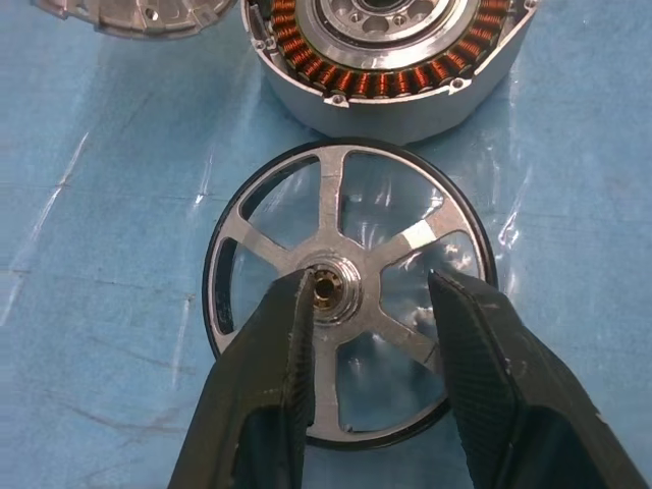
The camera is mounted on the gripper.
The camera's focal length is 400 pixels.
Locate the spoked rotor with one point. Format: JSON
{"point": [332, 205]}
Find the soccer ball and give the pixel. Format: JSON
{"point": null}
